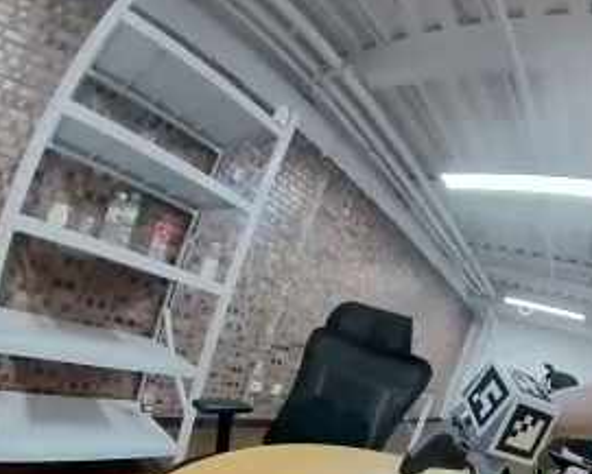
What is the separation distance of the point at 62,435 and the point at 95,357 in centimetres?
40.7

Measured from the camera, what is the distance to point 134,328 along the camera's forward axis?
1.75m

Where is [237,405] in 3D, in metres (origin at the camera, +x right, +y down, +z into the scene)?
(-0.200, 0.516, 0.947)

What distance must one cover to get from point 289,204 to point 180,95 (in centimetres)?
108.8

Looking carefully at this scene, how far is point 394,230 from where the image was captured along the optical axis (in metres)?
3.37

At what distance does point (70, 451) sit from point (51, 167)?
50.23 inches

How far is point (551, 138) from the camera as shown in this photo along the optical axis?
2.11 meters

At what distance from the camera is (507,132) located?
2.32 m

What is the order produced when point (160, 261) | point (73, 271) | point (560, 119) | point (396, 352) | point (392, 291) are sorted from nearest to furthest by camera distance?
point (396, 352) < point (160, 261) < point (73, 271) < point (560, 119) < point (392, 291)

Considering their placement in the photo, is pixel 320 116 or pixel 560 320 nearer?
pixel 320 116

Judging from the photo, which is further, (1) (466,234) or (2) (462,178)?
(1) (466,234)

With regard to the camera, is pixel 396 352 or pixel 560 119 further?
pixel 560 119

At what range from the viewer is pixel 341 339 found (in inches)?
44.65

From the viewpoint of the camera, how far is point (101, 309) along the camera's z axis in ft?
5.40

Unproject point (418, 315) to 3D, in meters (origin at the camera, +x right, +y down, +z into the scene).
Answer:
(1.512, 0.910, 3.856)

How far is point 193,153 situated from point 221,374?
1404 mm

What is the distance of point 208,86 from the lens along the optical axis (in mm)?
1433

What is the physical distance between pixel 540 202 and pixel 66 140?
10.780ft

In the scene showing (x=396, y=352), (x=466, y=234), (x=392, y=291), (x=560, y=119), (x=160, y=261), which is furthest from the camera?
(x=466, y=234)

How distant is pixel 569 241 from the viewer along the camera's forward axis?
9.855 feet

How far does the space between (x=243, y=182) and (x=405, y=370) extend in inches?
46.13

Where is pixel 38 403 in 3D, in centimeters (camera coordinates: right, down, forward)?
(-127.2, 67.4, 125.8)

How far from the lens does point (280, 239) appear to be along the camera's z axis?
7.932 ft
